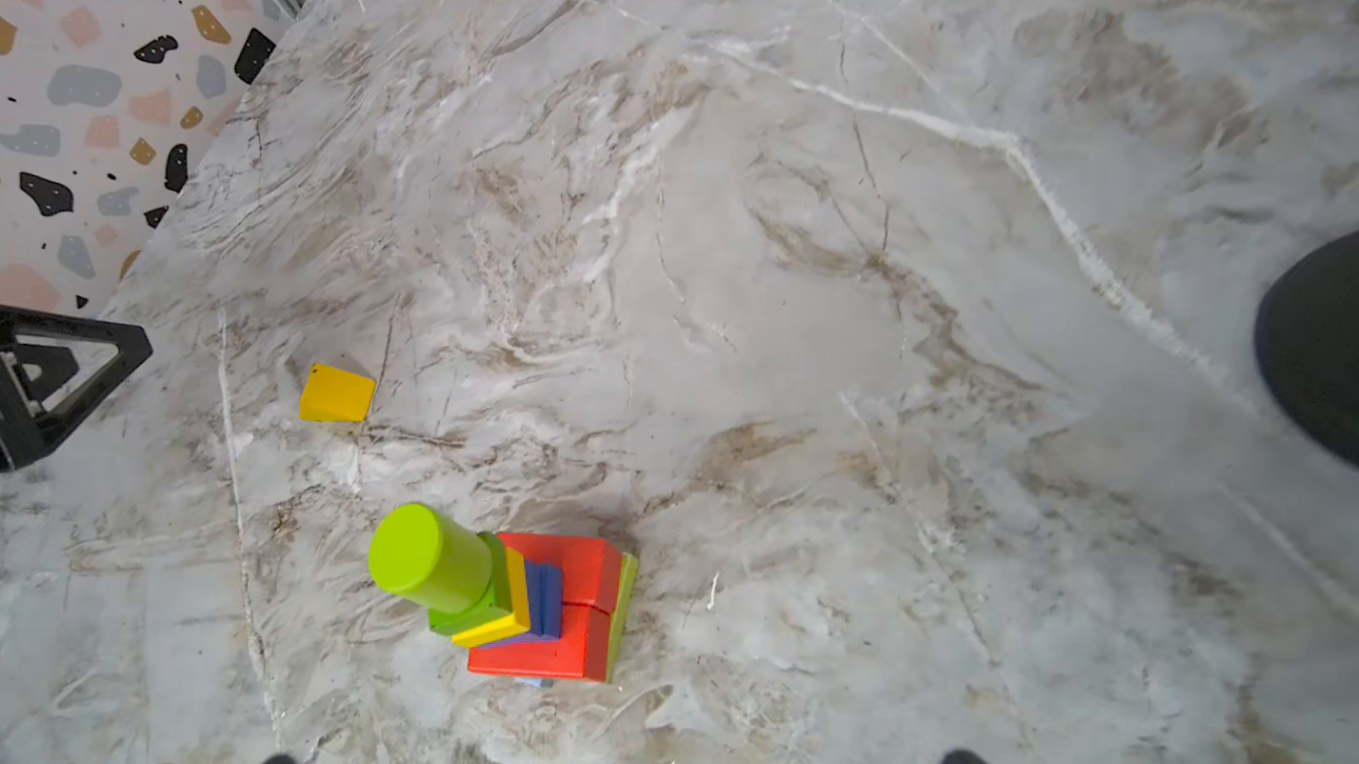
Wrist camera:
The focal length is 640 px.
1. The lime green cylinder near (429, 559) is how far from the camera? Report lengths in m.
0.214m
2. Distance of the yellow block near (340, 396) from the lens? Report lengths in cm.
43.6cm
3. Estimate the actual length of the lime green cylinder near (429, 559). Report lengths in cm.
4.3cm
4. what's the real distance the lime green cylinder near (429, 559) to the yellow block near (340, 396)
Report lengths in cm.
26.2cm
